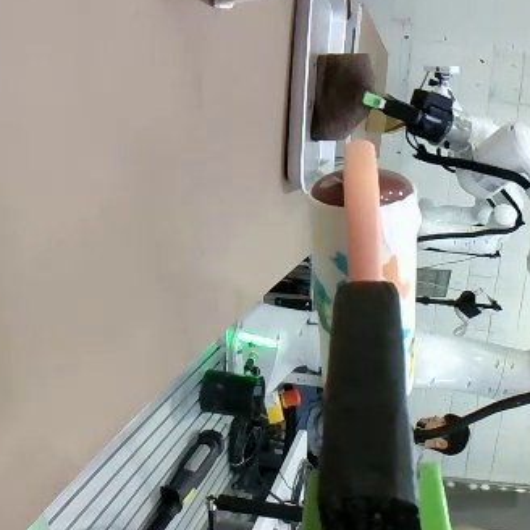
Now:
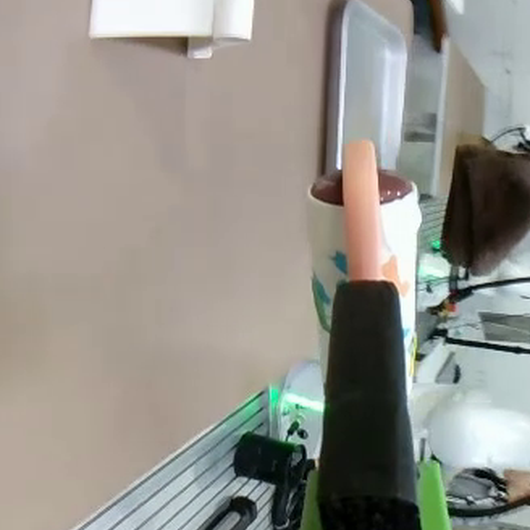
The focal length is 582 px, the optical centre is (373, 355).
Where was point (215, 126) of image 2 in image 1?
[227, 69]
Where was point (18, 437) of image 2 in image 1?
[98, 328]
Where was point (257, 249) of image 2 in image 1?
[247, 182]
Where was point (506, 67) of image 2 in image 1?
[405, 30]
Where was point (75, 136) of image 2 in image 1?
[146, 63]
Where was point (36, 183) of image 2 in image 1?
[121, 99]
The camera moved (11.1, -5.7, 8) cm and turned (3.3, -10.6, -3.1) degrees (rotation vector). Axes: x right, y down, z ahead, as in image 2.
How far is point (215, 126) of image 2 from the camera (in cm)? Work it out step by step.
In image 1: (227, 69)
Lens distortion: too large to triangulate
Estimated depth ≈ 48.8 cm
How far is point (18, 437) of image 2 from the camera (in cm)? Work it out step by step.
In image 1: (98, 328)
Lens distortion: too large to triangulate
Estimated depth ≈ 32.9 cm
